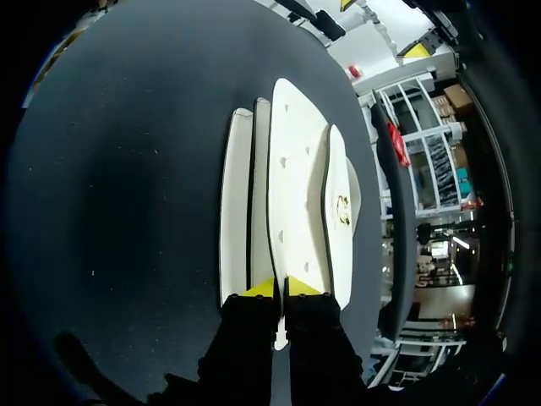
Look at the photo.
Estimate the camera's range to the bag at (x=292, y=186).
Close to 11.5 cm.
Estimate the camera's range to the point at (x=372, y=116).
Close to 95.2 cm.
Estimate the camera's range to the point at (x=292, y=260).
Close to 11.1 cm.
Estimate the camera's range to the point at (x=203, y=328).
Close to 11.2 cm.
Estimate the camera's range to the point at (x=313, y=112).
Close to 14.4 cm.
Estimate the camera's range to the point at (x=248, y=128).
Close to 16.4 cm.
